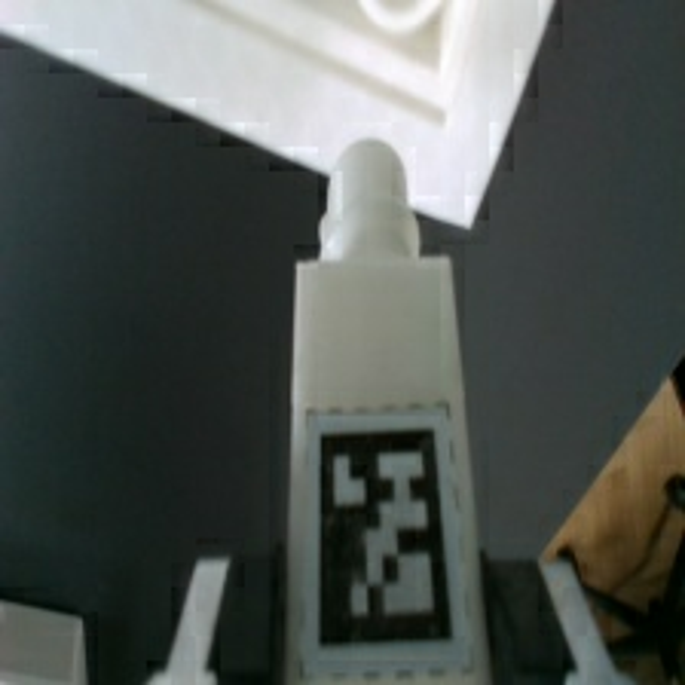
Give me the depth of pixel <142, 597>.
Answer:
About 33 centimeters.
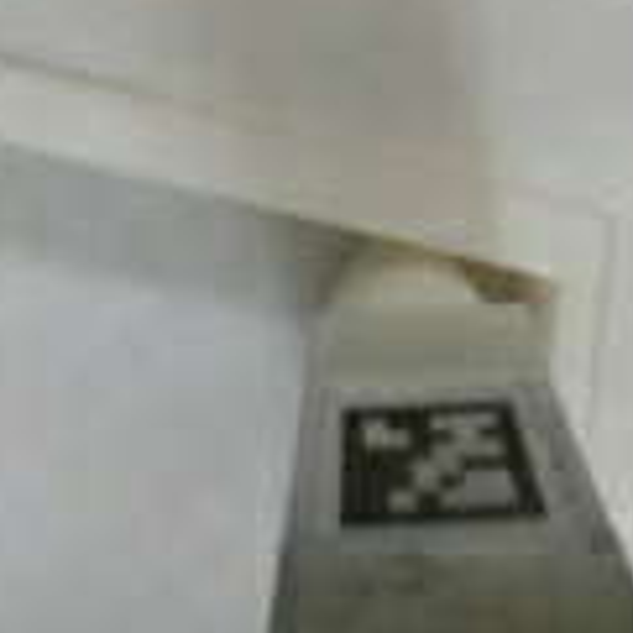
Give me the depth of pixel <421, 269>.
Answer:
About 13 centimeters.
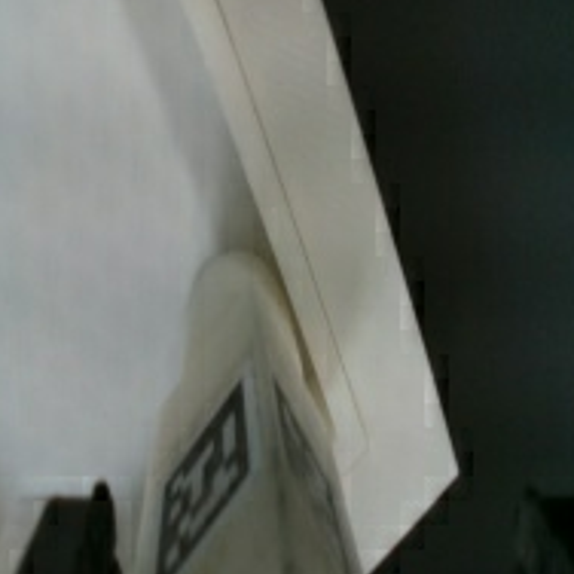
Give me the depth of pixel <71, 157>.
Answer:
About 13 centimeters.
